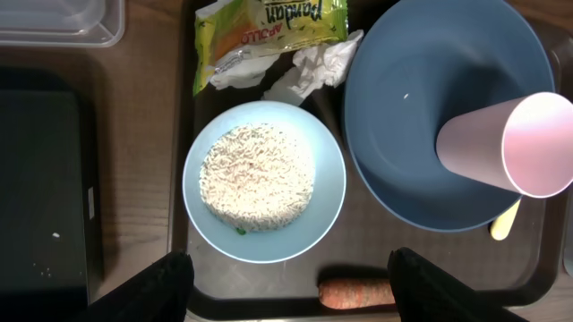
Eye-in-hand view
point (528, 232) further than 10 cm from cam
Yep.
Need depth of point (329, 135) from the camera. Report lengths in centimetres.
~21.6 cm.
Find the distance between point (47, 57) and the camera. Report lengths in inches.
~8.7 in.
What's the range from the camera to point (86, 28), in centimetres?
~22.1 cm.
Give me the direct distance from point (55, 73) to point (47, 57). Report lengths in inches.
~0.5 in.
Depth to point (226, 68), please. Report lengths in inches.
~8.2 in.
